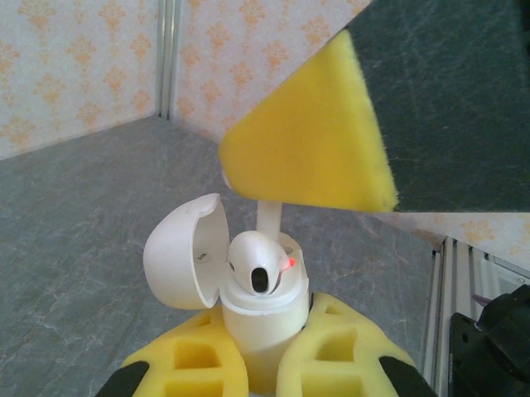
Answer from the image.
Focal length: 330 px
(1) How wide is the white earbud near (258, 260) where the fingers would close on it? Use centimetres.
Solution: About 1.3 centimetres across.
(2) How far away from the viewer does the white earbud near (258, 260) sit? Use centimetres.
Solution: About 6.8 centimetres.
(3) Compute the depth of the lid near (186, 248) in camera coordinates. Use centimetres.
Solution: Approximately 6.8 centimetres.
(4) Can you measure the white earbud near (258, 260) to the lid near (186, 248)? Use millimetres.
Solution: Around 15 millimetres.
